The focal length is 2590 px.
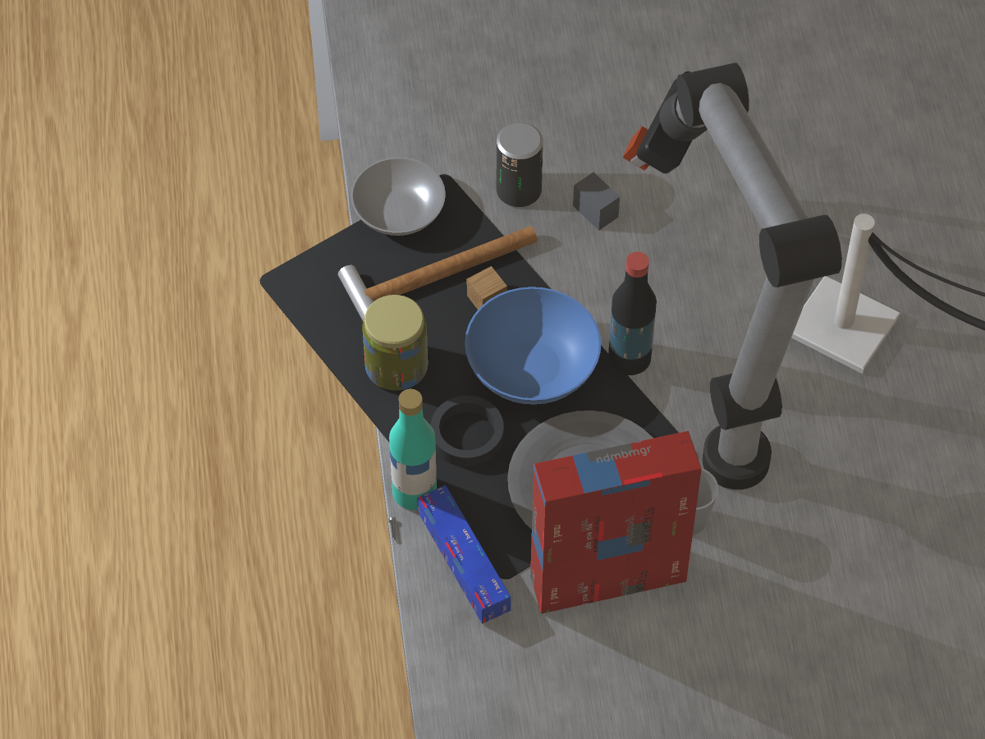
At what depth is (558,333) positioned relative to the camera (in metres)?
3.63

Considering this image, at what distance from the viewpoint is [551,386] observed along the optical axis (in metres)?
3.59

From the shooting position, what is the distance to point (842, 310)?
3.60 meters

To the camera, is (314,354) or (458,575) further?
(314,354)

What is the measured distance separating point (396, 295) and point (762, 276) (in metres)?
0.54

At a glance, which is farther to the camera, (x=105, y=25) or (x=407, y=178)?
(x=105, y=25)

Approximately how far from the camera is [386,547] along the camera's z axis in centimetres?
441.0

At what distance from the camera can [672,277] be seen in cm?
369.7

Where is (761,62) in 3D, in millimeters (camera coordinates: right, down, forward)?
(406, -463, 3915)

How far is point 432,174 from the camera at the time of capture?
375.0 centimetres

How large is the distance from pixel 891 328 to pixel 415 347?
2.215ft

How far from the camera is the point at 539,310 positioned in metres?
3.63

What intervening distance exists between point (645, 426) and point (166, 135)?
5.439 feet

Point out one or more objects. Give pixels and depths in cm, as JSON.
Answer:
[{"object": "can", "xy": [519, 164], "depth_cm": 367.5}, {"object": "block", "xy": [596, 201], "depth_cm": 370.9}]

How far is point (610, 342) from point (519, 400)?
160mm

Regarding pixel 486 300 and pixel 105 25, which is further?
pixel 105 25

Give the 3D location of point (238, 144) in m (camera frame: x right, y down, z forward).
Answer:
(-0.479, -0.425, 4.885)

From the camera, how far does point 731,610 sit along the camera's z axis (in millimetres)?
3404
